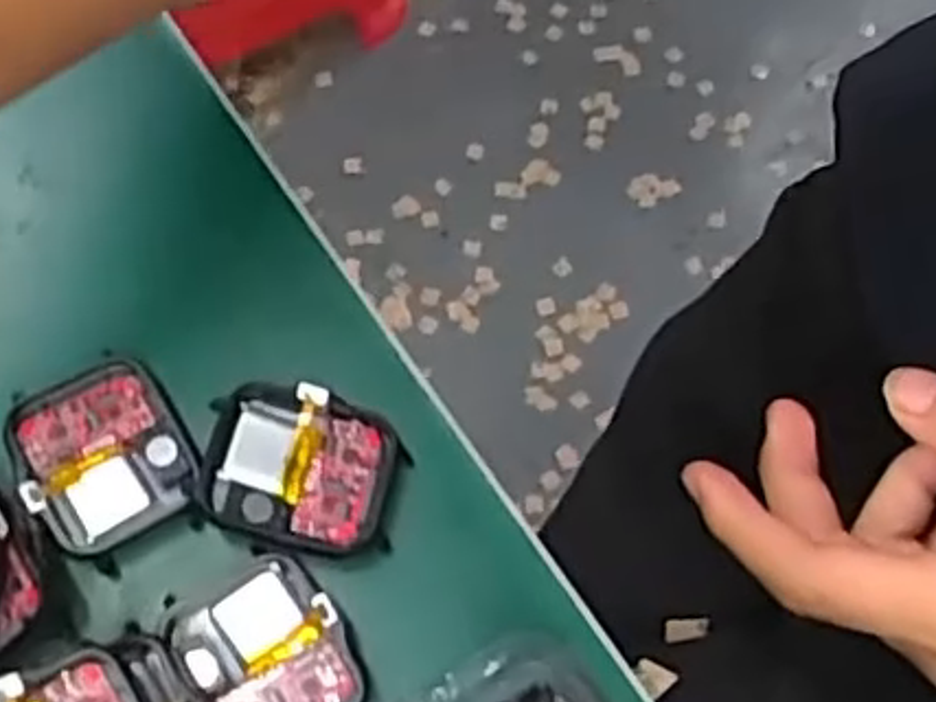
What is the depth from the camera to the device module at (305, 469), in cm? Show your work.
Opposite edges: (204, 462), (411, 462)
Physical size parallel to the image plane ≈ 4.9 cm
Size in pixels = 411 - 204 = 207 px
Focal length ≈ 1240 px
Distance from the camera = focal length * physical size / size in pixels = 1240 * 4.9 / 207 = 29.4 cm
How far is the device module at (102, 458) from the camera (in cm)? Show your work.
Opposite edges: (21, 502), (178, 415)
Physical size parallel to the image plane ≈ 4.3 cm
Size in pixels = sqrt((178 - 21)^2 + (502 - 415)^2) = 179 px
Distance from the camera = focal length * physical size / size in pixels = 1240 * 4.3 / 179 = 29.8 cm
